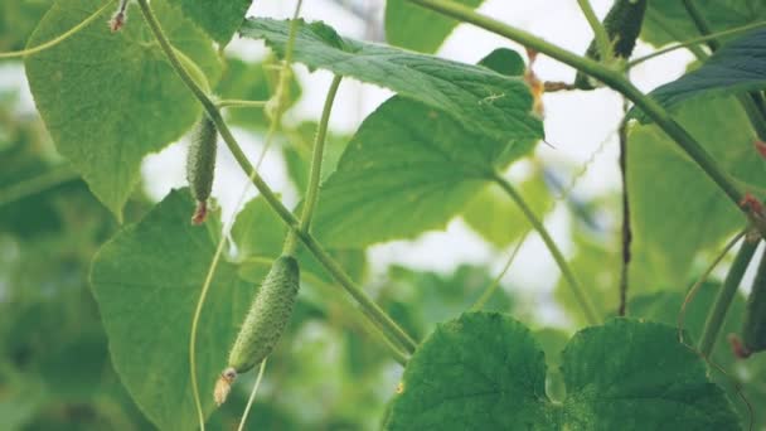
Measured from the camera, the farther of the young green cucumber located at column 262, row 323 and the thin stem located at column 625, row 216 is the thin stem.
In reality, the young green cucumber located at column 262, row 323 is 1.5 centimetres wide.
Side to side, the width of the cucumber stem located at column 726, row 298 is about 0.6 centimetres.
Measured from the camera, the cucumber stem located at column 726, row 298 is 61.7 centimetres away.
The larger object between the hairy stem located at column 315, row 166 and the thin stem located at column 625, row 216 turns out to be the thin stem.
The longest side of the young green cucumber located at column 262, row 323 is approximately 6.3 centimetres.
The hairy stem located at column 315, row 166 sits 60.0 centimetres from the camera.
